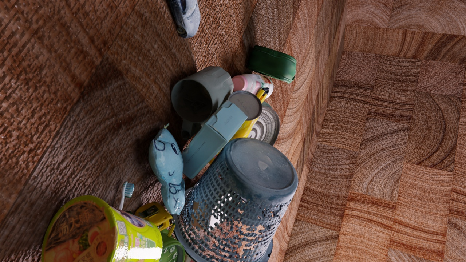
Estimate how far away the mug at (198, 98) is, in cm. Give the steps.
Opposite edges: (231, 77), (180, 133)
Actual size ≈ 14.3 cm
Size in pixels = sqrt((231 - 180)^2 + (133 - 77)^2) = 76 px
Focal length ≈ 330 px
Distance = focal length * actual size / size in pixels = 330 * 14.3 / 76 = 62.1 cm
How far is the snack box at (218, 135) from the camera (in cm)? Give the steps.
Opposite edges: (239, 108), (182, 172)
Actual size ≈ 15.9 cm
Size in pixels = sqrt((239 - 182)^2 + (172 - 108)^2) = 86 px
Distance = focal length * actual size / size in pixels = 330 * 15.9 / 86 = 61.0 cm
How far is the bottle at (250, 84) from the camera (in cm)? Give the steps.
Opposite edges: (232, 79), (273, 88)
Actual size ≈ 11.3 cm
Size in pixels = sqrt((273 - 232)^2 + (88 - 79)^2) = 42 px
Distance = focal length * actual size / size in pixels = 330 * 11.3 / 42 = 88.8 cm
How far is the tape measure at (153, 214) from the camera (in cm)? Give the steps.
Opposite edges: (140, 206), (170, 225)
Actual size ≈ 6.1 cm
Size in pixels = sqrt((170 - 140)^2 + (225 - 206)^2) = 36 px
Distance = focal length * actual size / size in pixels = 330 * 6.1 / 36 = 55.9 cm
